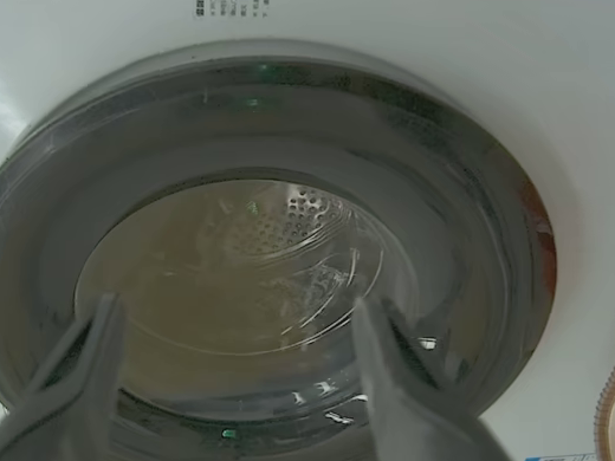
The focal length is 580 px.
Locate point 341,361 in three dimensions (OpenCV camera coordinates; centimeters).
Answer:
(3.4, 14.0, 63.1)

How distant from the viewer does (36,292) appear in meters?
0.440

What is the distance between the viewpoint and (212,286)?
1.793ft

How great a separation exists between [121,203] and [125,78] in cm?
8.7

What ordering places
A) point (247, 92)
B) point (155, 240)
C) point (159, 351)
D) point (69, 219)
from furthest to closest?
point (159, 351) > point (155, 240) > point (69, 219) > point (247, 92)

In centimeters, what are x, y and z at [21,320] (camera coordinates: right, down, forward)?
(-23.4, 7.3, 45.1)

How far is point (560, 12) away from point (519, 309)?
22.3cm

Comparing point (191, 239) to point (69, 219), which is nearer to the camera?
point (69, 219)

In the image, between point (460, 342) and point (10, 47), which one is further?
point (460, 342)

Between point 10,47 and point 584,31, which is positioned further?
point 584,31

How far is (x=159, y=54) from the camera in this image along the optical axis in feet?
1.268

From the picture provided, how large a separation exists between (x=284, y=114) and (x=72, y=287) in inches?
9.05

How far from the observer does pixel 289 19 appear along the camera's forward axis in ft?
1.279

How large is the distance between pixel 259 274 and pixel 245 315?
2.11 inches

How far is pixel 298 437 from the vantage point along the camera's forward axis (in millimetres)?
615

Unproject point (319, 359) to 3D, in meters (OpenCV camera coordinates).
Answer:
(0.011, 0.139, 0.629)

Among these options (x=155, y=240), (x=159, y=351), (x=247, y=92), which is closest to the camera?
(x=247, y=92)

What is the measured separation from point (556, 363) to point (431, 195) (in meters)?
0.293

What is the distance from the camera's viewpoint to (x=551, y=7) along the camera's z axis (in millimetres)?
414

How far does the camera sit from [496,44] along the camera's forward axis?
0.422m

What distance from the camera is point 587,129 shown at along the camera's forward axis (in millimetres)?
469

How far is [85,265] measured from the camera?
17.87 inches

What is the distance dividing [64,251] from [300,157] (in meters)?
0.191
